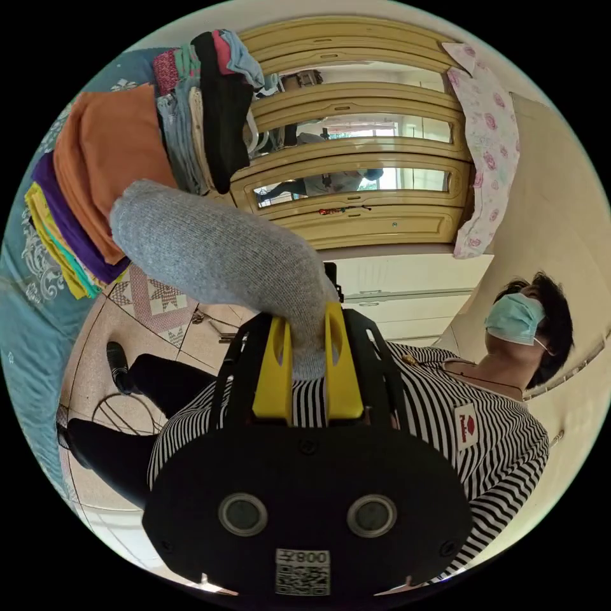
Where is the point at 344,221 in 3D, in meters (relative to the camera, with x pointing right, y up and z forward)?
(0.291, 0.694, 1.311)

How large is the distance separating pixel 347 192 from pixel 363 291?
1.035 meters

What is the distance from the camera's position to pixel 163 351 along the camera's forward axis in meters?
0.968

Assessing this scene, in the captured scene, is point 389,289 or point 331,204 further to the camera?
point 389,289

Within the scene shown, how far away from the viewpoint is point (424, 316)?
2.156m

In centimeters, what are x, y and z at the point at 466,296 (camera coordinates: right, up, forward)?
(200.0, 15.7, 170.8)

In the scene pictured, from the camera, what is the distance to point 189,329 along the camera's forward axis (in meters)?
1.215

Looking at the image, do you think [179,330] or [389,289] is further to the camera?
[389,289]

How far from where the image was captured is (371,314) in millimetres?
2196

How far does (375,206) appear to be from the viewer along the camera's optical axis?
115.6 centimetres

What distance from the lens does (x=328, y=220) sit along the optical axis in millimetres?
1317

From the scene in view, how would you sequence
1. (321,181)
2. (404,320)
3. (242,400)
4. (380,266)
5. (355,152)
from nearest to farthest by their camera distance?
(242,400), (355,152), (321,181), (380,266), (404,320)

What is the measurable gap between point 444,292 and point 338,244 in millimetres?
1389

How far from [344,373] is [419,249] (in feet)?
5.603

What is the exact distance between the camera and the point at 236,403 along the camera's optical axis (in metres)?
0.063

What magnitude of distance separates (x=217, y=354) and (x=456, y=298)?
2792 mm

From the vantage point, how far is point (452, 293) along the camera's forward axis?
1.707 metres

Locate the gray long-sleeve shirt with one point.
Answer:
(216, 254)

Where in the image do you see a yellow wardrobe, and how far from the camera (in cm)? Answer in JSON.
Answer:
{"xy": [356, 159], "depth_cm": 88.3}
